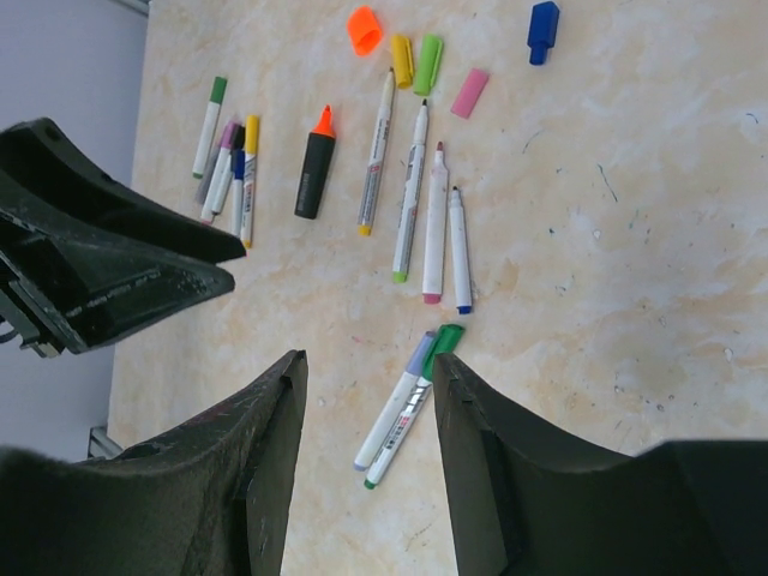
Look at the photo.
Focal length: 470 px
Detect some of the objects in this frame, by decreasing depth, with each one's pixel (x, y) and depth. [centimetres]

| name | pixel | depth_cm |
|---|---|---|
| green marker cap | [220, 85] | 55.4 |
| pink marker cap | [227, 137] | 52.3 |
| blue marker cap | [238, 155] | 50.5 |
| yellow marker | [252, 121] | 49.4 |
| yellow marker cap | [252, 123] | 49.4 |
| orange marker cap | [324, 127] | 40.5 |
| black highlighter | [321, 143] | 40.3 |
| orange marker cap | [364, 30] | 37.9 |
| yellow marker cap | [403, 69] | 35.2 |
| green marker cap | [429, 64] | 33.5 |
| purple marker | [407, 382] | 32.5 |
| blue marker cap | [414, 367] | 32.1 |
| pink marker | [435, 250] | 31.8 |
| pink marker cap | [477, 79] | 30.8 |
| blue marker cap | [534, 59] | 28.1 |

